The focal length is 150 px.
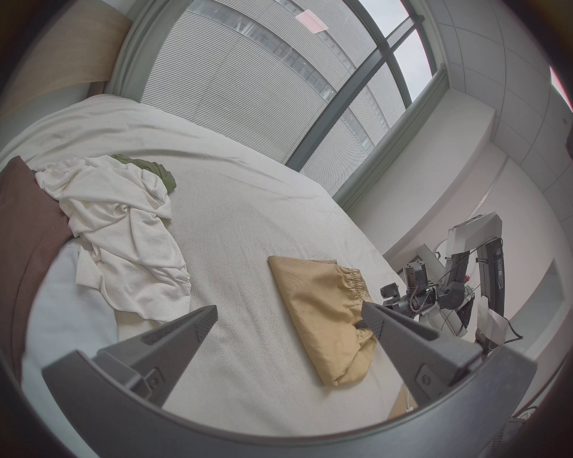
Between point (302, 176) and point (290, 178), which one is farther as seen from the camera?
point (302, 176)

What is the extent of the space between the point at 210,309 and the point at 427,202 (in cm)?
218.7

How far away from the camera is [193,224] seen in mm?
265

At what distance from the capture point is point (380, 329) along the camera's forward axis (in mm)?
65

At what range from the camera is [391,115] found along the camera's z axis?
4.214 ft

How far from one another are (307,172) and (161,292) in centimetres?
155.6

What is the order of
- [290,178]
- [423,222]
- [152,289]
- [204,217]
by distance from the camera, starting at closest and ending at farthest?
[152,289]
[204,217]
[290,178]
[423,222]

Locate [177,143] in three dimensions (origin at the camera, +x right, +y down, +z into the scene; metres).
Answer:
(-0.377, -0.301, 0.425)

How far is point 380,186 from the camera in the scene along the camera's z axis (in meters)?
1.788

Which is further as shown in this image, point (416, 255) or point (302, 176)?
point (416, 255)

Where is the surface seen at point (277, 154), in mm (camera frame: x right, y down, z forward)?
(-75, -696, 1348)

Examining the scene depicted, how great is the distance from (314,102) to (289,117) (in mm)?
275

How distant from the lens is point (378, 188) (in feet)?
5.901

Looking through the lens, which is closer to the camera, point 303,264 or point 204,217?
point 204,217

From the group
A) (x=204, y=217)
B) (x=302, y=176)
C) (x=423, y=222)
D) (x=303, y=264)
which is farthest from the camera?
(x=423, y=222)

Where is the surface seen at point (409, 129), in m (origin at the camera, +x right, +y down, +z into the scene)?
(1.512, -1.231, 1.356)

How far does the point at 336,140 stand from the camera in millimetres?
1343

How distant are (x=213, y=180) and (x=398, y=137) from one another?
2.047 m

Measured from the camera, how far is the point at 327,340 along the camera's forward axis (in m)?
0.213

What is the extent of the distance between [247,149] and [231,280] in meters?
0.942

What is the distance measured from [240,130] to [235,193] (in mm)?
935

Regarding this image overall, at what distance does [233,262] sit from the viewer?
0.873 feet

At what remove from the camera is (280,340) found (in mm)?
206
